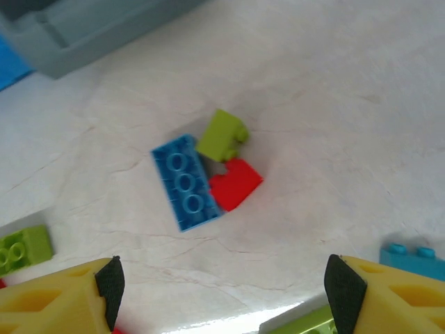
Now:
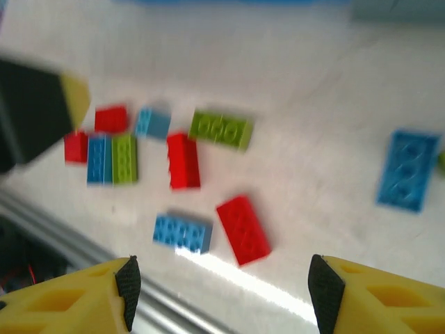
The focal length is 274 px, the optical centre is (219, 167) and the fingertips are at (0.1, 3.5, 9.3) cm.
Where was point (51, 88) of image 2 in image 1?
out of view
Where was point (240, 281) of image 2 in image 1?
out of view
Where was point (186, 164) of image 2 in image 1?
out of view
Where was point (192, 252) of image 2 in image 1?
out of view
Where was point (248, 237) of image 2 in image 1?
out of view
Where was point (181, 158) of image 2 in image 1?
out of view
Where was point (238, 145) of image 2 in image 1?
[30, 261]
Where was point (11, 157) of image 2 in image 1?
out of view
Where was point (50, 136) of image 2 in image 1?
out of view
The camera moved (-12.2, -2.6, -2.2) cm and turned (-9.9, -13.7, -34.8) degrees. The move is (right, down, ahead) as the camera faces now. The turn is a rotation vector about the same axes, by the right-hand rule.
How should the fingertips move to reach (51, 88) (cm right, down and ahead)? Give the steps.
Same point in image 1: out of view, so can't triangulate
Depth by eye ~ 15.0 cm
Right of the camera = (x - centre x) * depth / focal length = (51 - 219) * 15.0 / 274 = -9.2 cm
Down from the camera = (y - centre y) * depth / focal length = (88 - 167) * 15.0 / 274 = -4.3 cm
Offset = (right, down, depth) - fingertips = (-9.2, -4.3, 15.0) - (0.1, 3.5, 9.3) = (-9.3, -7.8, 5.7) cm
Between the fingers? no
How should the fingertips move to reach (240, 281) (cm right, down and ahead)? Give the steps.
Same point in image 1: out of view, so can't triangulate
Depth by eye ~ 28.5 cm
Right of the camera = (x - centre x) * depth / focal length = (240 - 219) * 28.5 / 274 = 2.2 cm
Down from the camera = (y - centre y) * depth / focal length = (281 - 167) * 28.5 / 274 = 11.9 cm
Offset = (right, down, depth) - fingertips = (2.2, 11.9, 28.5) - (0.1, 3.5, 9.3) = (2.1, 8.4, 19.2) cm
Between the fingers? no
